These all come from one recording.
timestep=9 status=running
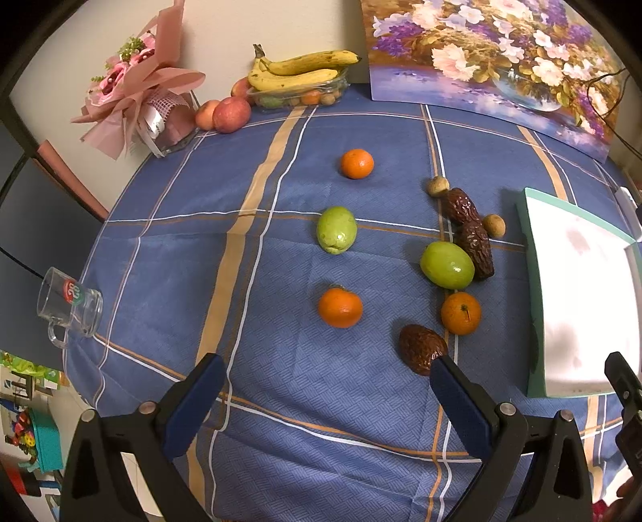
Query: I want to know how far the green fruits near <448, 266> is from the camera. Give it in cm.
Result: 18.5 cm
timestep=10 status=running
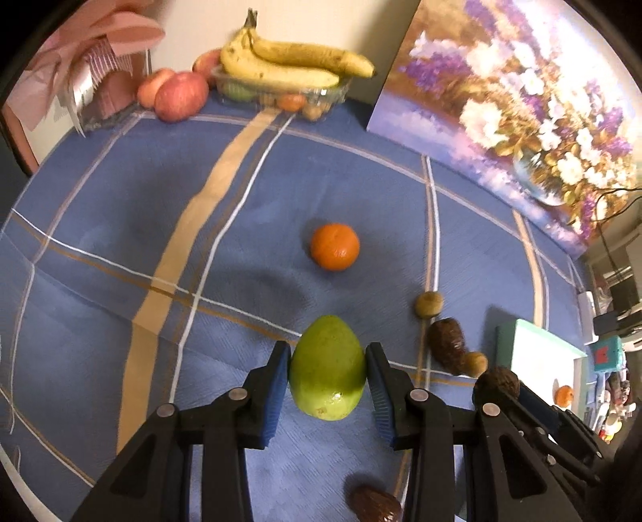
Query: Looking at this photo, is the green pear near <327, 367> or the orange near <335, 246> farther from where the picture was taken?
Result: The orange
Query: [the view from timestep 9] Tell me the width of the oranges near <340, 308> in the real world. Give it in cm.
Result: 3.7 cm
